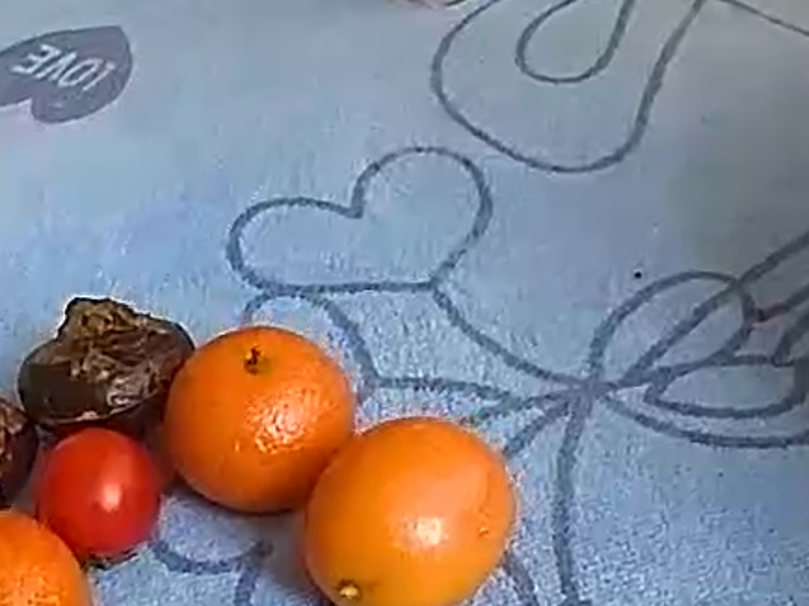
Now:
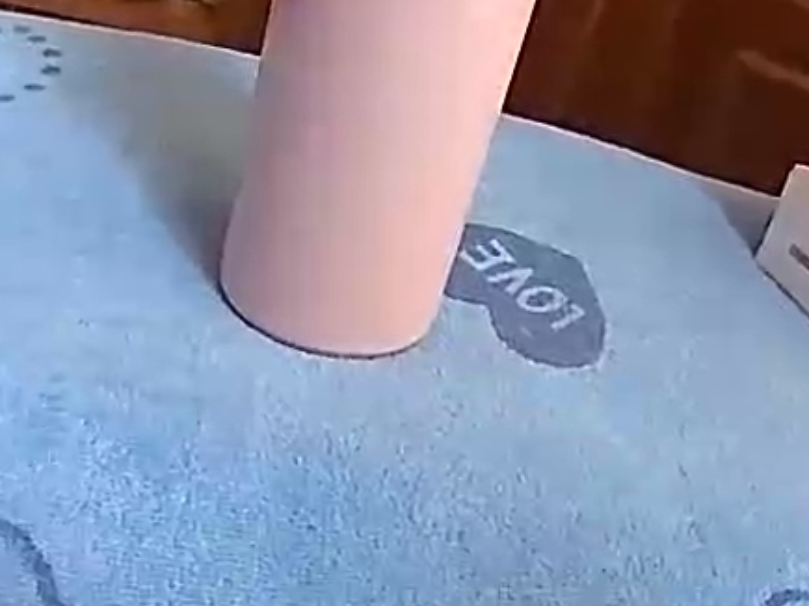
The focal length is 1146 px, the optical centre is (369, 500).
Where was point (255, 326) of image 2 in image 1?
out of view
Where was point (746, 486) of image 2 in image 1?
[242, 137]
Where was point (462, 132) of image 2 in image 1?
out of view
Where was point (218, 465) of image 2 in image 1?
out of view
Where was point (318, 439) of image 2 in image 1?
out of view
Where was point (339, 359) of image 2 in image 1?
out of view
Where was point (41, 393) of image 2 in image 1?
out of view
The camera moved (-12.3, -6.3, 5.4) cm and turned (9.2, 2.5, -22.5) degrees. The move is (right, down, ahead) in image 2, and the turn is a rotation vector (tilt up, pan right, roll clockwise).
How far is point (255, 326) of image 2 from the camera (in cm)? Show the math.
Same point in image 1: out of view, so can't triangulate
Depth by eye ≈ 30.5 cm
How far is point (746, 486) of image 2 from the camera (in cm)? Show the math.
Same point in image 1: (242, 137)
Lens distortion: too large to triangulate
Depth by eye ≈ 30.2 cm
